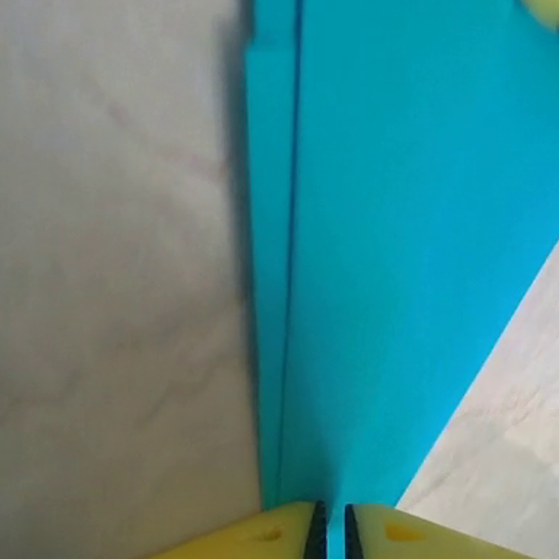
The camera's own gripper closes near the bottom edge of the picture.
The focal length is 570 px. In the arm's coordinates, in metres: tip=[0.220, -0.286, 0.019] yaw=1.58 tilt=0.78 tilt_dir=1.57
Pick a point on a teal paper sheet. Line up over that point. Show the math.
Teal paper sheet: pixel (457, 125)
Spot straight below the gripper: (324, 526)
Error right in the picture ≈ 0.025 m
Error up in the picture ≈ 0.062 m
Picture right, in the arm's axes = (cos(yaw), sin(yaw)) = (cos(1.58), sin(1.58)) = (-0.009, 1.000)
Picture up, in the arm's axes = (-sin(yaw), cos(yaw)) = (-1.000, -0.009)
Move = error right · picture right + error up · picture up = 0.025 · (-0.009, 1.000) + 0.062 · (-1.000, -0.009) = (-0.062, 0.024) m
Target = tip + move = (0.220, -0.286) + (-0.062, 0.024) = (0.158, -0.262) m
Length of the move = √((-0.062)² + 0.024²) = 0.066 m
Already lined up (within 0.02 m)? 0.066 ≥ 0.02, so no
